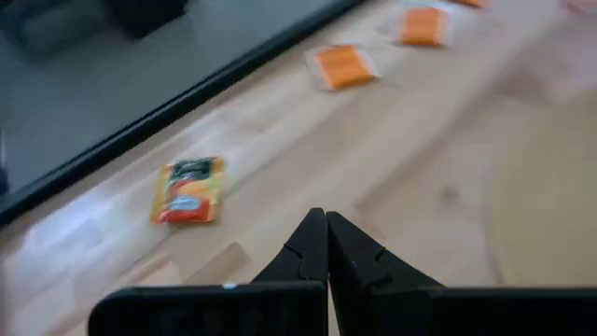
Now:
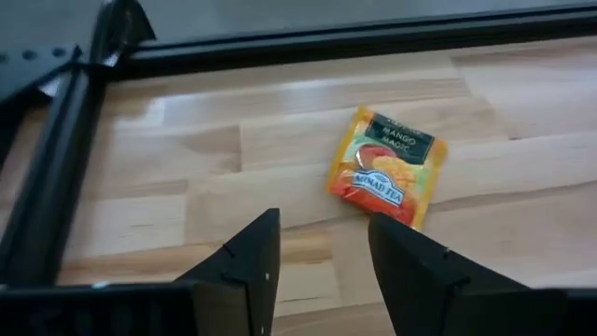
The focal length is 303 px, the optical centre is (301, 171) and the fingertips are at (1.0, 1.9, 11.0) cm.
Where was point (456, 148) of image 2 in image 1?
[231, 155]
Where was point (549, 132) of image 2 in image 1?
[281, 117]
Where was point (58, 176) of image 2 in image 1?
out of view
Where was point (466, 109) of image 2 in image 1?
[231, 129]
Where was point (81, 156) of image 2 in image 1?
out of view
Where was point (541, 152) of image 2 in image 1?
[279, 131]
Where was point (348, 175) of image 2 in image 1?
[165, 206]
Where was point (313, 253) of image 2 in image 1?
[160, 262]
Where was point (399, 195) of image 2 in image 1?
[198, 201]
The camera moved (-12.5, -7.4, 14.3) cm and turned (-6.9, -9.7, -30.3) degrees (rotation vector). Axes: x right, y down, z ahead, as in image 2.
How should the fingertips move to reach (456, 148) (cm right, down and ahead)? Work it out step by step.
Same point in image 1: (231, 155)
Lens distortion: small
Without the rotation = (231, 155) rotated by (6.9, 9.7, 30.3) degrees = (307, 100)
Shift in x = 307 - 456 = -149 px
Pixels from centre = 307 - 301 = 6 px
Depth = (focal length * move right - pixels from centre * move ahead) / shift = (303 * (-12.5) - 6 * 14.3) / (-149) = (-3787.5 - 85.8) / (-149) = -3873.3 / (-149) = 26.0 cm
Right of the camera: about 13.5 cm
Down from the camera: about -1.9 cm
From the fingertips = (right, down, depth) - fingertips = (13.5, -1.9, 26.0) - (1.0, 1.9, 11.0) = (12.5, -3.8, 15.0) cm
Would closing now pinch that exact spot? no
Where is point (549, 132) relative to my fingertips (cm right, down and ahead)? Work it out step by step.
Same point in image 1: (281, 117)
Lens distortion: small
Without the rotation = (281, 117) rotated by (6.9, 9.7, 30.3) degrees = (371, 90)
Shift in x = 371 - 549 = -178 px
Pixels from centre = 371 - 301 = 70 px
Depth = (focal length * move right - pixels from centre * move ahead) / shift = (303 * (-12.5) - 70 * 14.3) / (-178) = (-3787.5 - 1001) / (-178) = -4788.5 / (-178) = 26.9 cm
Right of the camera: about 22.4 cm
Down from the camera: about -3.5 cm
From the fingertips = (right, down, depth) - fingertips = (22.4, -3.5, 26.9) - (1.0, 1.9, 11.0) = (21.4, -5.4, 15.9) cm
Would closing now pinch that exact spot? no
